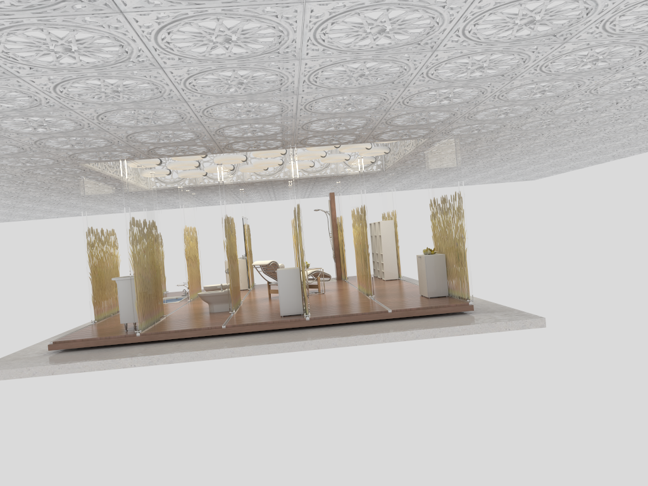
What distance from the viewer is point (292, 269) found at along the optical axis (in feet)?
28.8

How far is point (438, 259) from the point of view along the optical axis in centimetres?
954

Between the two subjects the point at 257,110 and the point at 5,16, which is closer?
the point at 5,16

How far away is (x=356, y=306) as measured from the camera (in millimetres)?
9261

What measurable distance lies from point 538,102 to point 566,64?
183 centimetres

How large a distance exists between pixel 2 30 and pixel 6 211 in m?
15.2

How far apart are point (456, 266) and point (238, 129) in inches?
158

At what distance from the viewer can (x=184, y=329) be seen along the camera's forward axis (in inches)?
327

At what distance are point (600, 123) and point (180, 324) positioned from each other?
8088 millimetres

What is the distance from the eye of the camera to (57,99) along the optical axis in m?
5.66

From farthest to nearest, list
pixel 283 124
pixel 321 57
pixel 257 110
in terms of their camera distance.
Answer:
pixel 283 124 > pixel 257 110 > pixel 321 57

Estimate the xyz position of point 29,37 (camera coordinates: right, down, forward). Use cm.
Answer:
(-214, -149, 407)

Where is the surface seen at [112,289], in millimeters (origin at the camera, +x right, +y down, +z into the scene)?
(-4167, 918, 11082)

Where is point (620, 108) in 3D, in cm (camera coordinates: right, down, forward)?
(461, -209, 872)

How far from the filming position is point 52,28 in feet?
12.9

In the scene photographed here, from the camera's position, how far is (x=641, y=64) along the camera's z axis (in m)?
6.21

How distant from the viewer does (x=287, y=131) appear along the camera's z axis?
831cm

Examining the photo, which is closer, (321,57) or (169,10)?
(169,10)

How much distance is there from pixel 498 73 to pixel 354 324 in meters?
4.11

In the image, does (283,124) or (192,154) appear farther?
(192,154)

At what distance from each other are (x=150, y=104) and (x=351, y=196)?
610 cm

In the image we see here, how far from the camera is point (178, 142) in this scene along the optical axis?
848cm

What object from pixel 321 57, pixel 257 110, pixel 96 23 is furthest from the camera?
pixel 257 110
